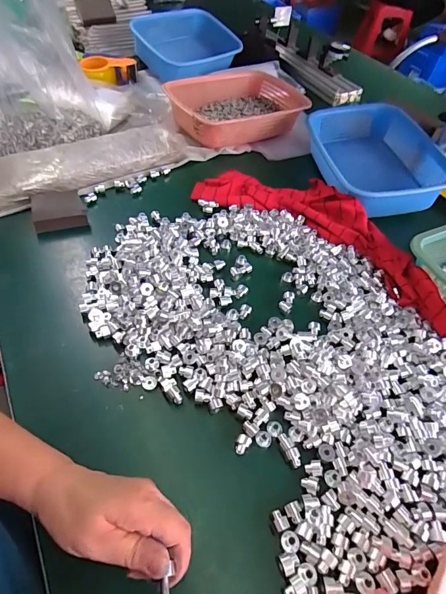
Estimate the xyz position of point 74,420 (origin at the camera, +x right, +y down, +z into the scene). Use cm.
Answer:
(-16.0, 13.2, 40.9)

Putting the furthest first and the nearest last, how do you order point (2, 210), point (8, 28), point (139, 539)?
1. point (8, 28)
2. point (2, 210)
3. point (139, 539)

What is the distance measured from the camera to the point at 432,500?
390 mm

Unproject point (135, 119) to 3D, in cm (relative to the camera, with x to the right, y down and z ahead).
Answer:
(-18.9, -38.2, 78.6)

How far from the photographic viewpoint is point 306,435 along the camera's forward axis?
415 mm

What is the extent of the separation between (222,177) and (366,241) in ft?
0.921

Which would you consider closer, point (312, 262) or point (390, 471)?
point (390, 471)

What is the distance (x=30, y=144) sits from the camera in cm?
65.9

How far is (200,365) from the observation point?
45.7cm

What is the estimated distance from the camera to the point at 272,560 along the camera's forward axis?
1.154 ft

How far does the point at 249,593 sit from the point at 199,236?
43.8 centimetres

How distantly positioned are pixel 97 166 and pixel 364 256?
46.9 centimetres

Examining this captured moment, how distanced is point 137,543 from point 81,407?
174 millimetres

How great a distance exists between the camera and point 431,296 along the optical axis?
1.682ft

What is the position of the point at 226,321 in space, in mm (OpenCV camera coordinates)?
(5, 32, 496)

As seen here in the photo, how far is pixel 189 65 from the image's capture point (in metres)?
0.928

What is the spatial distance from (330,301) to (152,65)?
2.563 ft

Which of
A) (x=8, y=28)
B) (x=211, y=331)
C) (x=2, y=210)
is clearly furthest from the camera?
(x=8, y=28)

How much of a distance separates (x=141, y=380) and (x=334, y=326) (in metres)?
0.262

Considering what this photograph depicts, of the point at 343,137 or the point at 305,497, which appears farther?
the point at 343,137

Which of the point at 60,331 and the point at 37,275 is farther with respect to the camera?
the point at 37,275

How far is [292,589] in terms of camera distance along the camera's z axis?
1.110ft

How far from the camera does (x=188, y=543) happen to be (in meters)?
0.293
